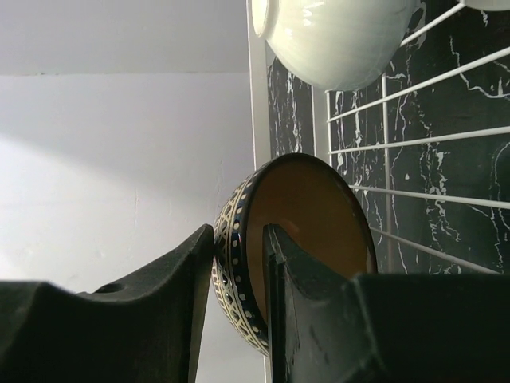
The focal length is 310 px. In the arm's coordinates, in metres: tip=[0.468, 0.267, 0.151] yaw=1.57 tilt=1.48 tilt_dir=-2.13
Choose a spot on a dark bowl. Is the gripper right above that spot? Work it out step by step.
Dark bowl: at (296, 191)
Spot straight below the gripper: (488, 217)
Gap right in the image ≈ -0.039 m
Gap up in the image ≈ 0.005 m
Image right, in the arm's axes = (cos(yaw), sin(yaw)) = (cos(1.57), sin(1.57)) = (0.001, 1.000)
Image up, in the arm's axes = (-sin(yaw), cos(yaw)) = (-1.000, 0.001)
Move = gap right · image right + gap up · image up = -0.039 · (0.001, 1.000) + 0.005 · (-1.000, 0.001) = (-0.005, -0.039) m
Target = tip + move = (0.468, 0.267) + (-0.005, -0.039) = (0.463, 0.228) m
Distance to move = √((-0.005)² + (-0.039)²) = 0.039 m
Lined up (within 0.02 m)? 0.039 ≥ 0.02, so no
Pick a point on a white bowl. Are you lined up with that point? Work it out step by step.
White bowl: at (337, 44)
Spot straight below the gripper: (488, 217)
Gap right in the image ≈ -0.034 m
Gap up in the image ≈ 0.086 m
Image right, in the arm's axes = (cos(yaw), sin(yaw)) = (cos(1.57), sin(1.57)) = (0.001, 1.000)
Image up, in the arm's axes = (-sin(yaw), cos(yaw)) = (-1.000, 0.001)
Move = gap right · image right + gap up · image up = -0.034 · (0.001, 1.000) + 0.086 · (-1.000, 0.001) = (-0.086, -0.034) m
Target = tip + move = (0.468, 0.267) + (-0.086, -0.034) = (0.382, 0.233) m
Distance to move = √((-0.086)² + (-0.034)²) = 0.092 m
Lined up (within 0.02 m)? 0.092 ≥ 0.02, so no
